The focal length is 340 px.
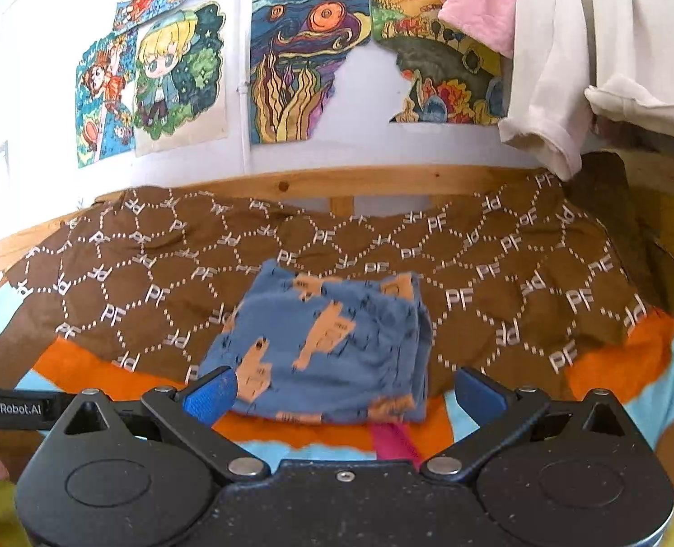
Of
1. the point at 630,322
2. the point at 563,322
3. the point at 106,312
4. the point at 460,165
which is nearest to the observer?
the point at 630,322

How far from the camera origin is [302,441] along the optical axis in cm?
27.1

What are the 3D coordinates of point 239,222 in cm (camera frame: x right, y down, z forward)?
(-16.9, -8.9, 57.2)

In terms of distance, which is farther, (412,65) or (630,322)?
(412,65)

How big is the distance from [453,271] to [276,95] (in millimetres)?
529

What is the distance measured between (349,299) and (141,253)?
0.34m

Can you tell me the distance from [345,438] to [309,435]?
0.107 ft

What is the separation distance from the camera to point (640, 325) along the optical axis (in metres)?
0.23

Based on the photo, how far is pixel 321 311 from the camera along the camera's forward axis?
0.37 m

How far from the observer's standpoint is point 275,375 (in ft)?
1.06

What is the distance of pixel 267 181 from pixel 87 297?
1.304ft

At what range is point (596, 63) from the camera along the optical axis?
0.823 feet

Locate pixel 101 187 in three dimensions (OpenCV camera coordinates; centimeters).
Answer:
(-68.2, -25.9, 79.7)

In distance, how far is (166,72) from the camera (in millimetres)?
673

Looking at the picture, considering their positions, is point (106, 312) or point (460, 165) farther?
point (460, 165)

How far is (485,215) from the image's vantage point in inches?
19.62

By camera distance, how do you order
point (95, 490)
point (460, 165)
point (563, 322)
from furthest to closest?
1. point (460, 165)
2. point (563, 322)
3. point (95, 490)

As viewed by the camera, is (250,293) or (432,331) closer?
(432,331)

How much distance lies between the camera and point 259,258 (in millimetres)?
535

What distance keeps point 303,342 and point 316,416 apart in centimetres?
8.6

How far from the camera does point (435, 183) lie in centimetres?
60.1

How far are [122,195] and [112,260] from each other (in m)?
0.18

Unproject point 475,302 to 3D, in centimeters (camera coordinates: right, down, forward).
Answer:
(15.6, 3.1, 36.2)
